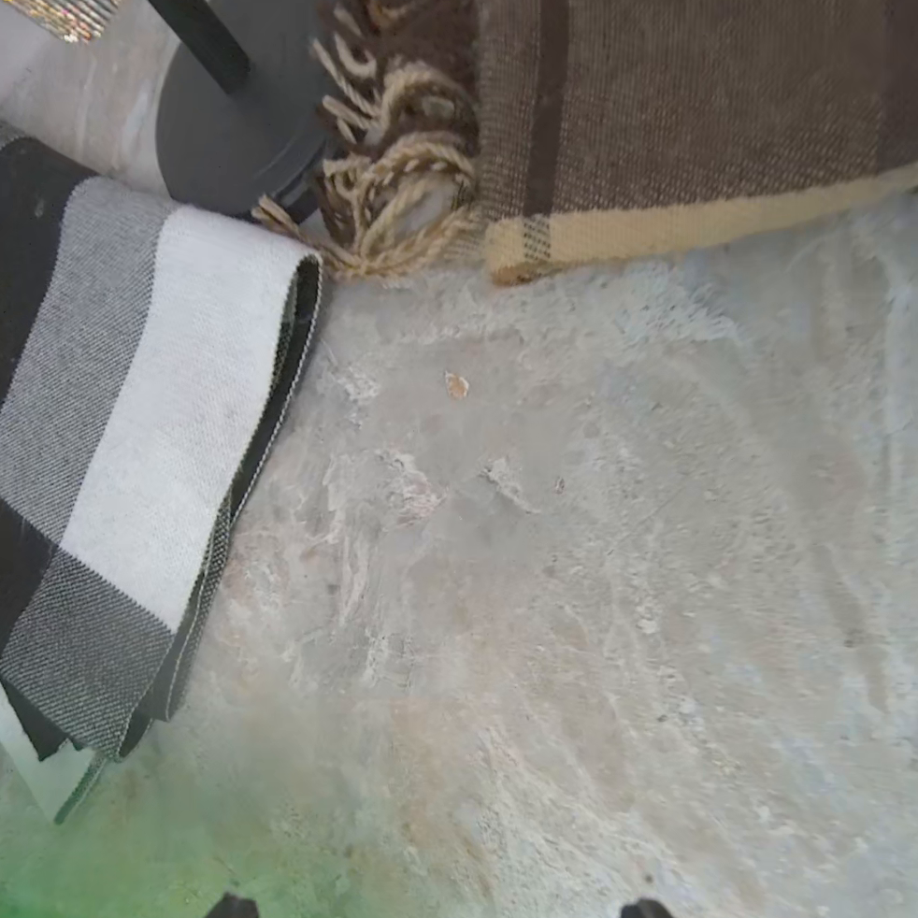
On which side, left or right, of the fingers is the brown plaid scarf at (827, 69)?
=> right
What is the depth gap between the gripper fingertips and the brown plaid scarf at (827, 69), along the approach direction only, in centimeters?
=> 14.8
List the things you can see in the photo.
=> A black, grey and white checked cloth, a brown fringed cloth, a dark round base with a pole, a mottled floor, part of a patterned item in the top-left corner and two dark tips at the bottom edge.
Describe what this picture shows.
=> Two folded woven cloths, one black, grey and white and the other brown with tan fringe, lie on a mottled pale floor beside a dark round base with a pole.
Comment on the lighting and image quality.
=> The light is fairly even, the image is slightly soft, and there is a green tint in the lower-left corner.
